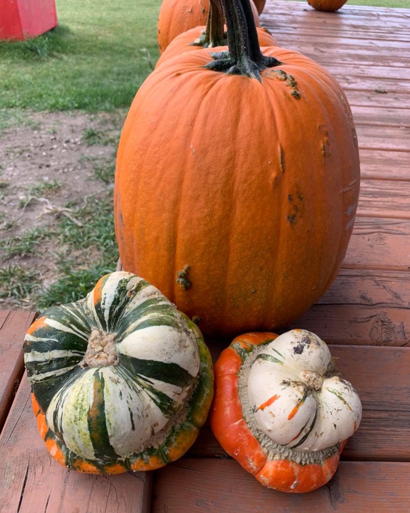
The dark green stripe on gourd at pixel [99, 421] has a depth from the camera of 65.7 cm.
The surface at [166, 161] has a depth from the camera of 79.3 cm.
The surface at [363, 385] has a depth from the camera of 86.1 cm.
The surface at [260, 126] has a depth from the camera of 76.9 cm.
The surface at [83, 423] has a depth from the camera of 65.9 cm.
